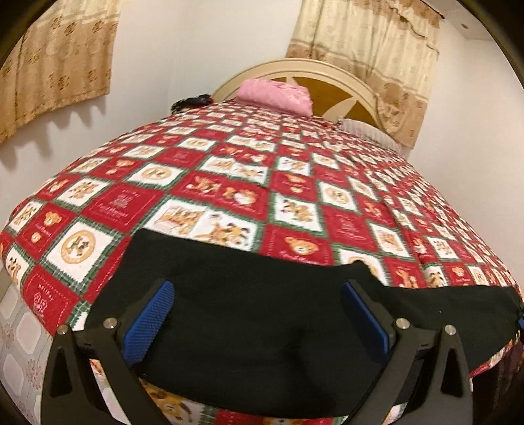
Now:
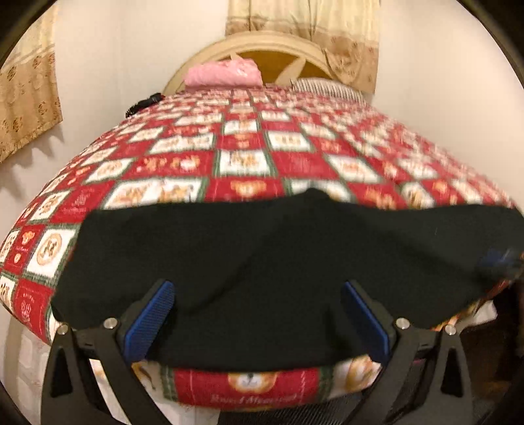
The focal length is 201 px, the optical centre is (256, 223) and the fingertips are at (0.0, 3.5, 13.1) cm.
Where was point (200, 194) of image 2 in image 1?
[256, 241]
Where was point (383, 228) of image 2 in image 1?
[403, 305]
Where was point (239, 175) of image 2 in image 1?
[293, 228]
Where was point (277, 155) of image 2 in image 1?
[327, 212]
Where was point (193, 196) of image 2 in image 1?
[248, 243]
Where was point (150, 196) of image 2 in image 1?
[203, 228]
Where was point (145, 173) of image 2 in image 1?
[197, 194]
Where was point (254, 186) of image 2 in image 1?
[307, 245]
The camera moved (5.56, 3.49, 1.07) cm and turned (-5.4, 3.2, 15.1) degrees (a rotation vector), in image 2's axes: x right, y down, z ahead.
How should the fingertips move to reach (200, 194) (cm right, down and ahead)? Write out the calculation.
In image 1: (256, 241)
Lens distortion: small
With the camera's turn undone = (256, 241) rotated by (5.4, -3.2, -15.1) degrees = (247, 223)
Parallax in x = 247 - 200 = 47 px
Pixels from centre = 247 - 256 = -9 px
Depth = (focal length * move right - pixels from centre * move ahead) / parallax = (201 * 5.56 - (-9) * 1.07) / 47 = (1117.56 - (-9.63)) / 47 = 1127.19 / 47 = 24.0 cm
Right of the camera: about -6.9 cm
Down from the camera: about -3.6 cm
From the fingertips = (right, down, depth) - fingertips = (-6.9, -3.6, 24.0) - (0.0, 3.5, 13.1) = (-6.9, -7.1, 10.9) cm
Is that point where the fingertips would close? no
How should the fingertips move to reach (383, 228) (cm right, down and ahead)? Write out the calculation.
In image 1: (403, 305)
Lens distortion: too large to triangulate
Estimated depth: about 16.7 cm
Right of the camera: about 12.4 cm
Down from the camera: about 0.5 cm
From the fingertips = (right, down, depth) - fingertips = (12.4, 0.5, 16.7) - (0.0, 3.5, 13.1) = (12.4, -3.0, 3.6) cm
Is that point where the fingertips would close? no
